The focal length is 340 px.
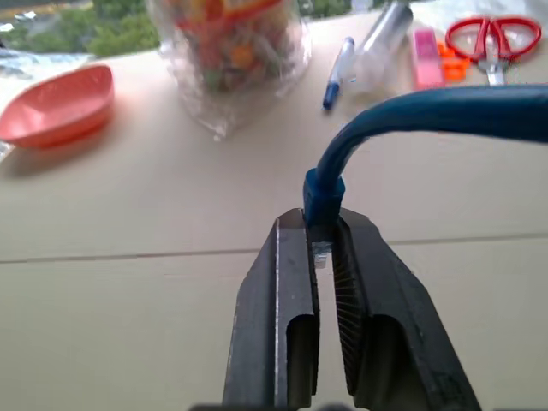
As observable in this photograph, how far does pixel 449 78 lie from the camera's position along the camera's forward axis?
348 millimetres

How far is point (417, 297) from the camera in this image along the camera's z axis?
0.208 feet

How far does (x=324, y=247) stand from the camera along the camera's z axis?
0.091m

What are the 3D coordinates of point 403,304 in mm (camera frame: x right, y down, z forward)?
(25, 18, 62)

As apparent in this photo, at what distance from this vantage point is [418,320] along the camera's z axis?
60 mm

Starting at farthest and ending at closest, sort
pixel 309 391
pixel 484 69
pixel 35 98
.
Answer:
pixel 35 98 > pixel 484 69 > pixel 309 391

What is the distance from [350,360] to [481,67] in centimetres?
38.8

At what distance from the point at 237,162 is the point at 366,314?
309 millimetres

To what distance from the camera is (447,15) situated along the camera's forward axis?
1.355 feet

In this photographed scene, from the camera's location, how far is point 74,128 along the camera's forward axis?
1.410ft

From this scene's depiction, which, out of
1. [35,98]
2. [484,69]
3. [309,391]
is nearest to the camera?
[309,391]

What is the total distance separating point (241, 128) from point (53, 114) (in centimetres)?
30.6

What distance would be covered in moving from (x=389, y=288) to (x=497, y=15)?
0.474 m

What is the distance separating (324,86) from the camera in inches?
15.97

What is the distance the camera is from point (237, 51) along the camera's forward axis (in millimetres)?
385

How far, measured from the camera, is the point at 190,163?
1.231 feet

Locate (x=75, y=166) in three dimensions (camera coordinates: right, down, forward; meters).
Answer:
(-0.239, -0.048, 0.414)

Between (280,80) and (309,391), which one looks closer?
(309,391)

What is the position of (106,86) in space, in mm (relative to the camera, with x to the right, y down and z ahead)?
(-235, -171, 484)

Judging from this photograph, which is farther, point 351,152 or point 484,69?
point 484,69

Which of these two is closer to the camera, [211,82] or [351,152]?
[351,152]

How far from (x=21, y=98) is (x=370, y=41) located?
500mm

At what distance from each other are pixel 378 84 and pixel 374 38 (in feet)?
0.166
